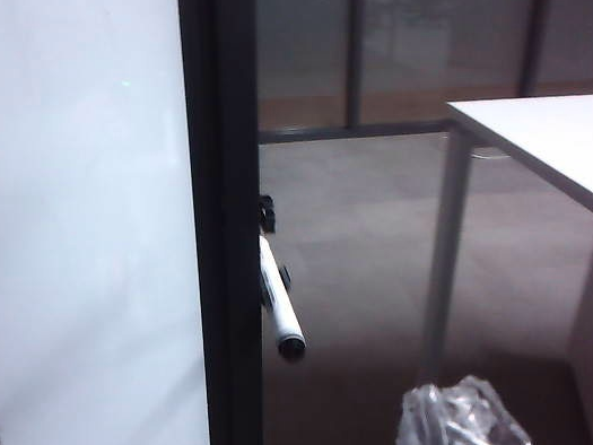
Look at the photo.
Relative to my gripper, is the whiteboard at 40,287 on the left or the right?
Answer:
left
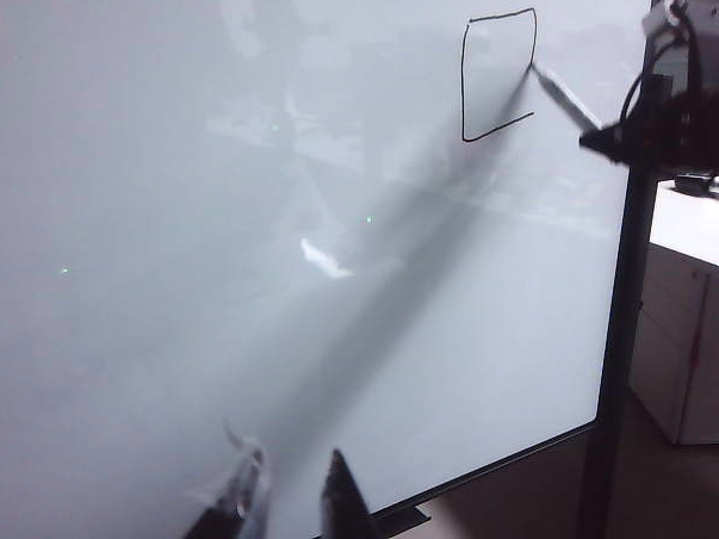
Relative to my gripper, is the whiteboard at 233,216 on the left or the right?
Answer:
left
